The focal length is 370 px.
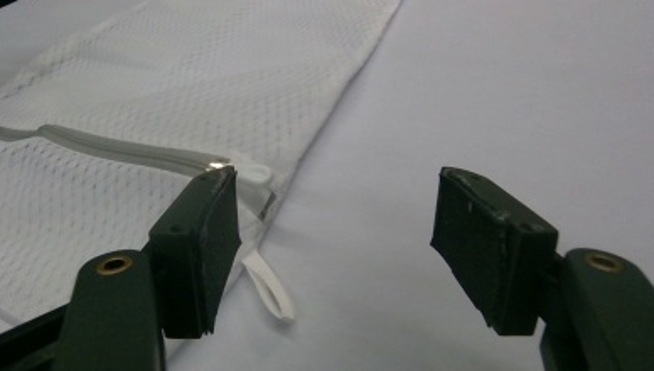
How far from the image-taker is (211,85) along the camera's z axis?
0.272 meters

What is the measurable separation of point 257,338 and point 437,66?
0.205 meters

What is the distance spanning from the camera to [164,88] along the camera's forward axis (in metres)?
0.278

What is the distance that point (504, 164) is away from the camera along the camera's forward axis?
0.184 meters

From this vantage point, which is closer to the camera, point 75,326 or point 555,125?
point 75,326

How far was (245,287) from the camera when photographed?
6.13 inches

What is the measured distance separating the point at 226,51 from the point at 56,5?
36.1 cm

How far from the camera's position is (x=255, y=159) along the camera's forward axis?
0.206 m

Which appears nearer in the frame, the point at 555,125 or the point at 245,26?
the point at 555,125

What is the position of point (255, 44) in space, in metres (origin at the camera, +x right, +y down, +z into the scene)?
(-0.061, -0.120, 0.310)

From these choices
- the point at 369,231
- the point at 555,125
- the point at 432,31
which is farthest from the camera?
the point at 432,31

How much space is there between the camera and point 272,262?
0.162 m

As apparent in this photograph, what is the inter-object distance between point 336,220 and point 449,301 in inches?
2.37

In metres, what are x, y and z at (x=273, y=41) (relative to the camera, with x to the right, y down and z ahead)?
(-0.045, -0.123, 0.309)

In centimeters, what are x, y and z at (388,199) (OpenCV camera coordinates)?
(2.9, 0.7, 17.8)

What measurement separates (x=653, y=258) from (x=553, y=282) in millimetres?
108

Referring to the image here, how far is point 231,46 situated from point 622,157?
11.11 inches

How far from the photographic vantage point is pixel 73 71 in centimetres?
32.3

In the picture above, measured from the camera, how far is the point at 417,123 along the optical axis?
0.214m

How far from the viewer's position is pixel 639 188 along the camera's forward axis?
0.540 ft

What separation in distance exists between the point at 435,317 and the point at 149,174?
16.0cm

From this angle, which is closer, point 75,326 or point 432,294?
point 75,326

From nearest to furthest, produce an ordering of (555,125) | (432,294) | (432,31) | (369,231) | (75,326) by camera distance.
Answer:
(75,326) → (432,294) → (369,231) → (555,125) → (432,31)
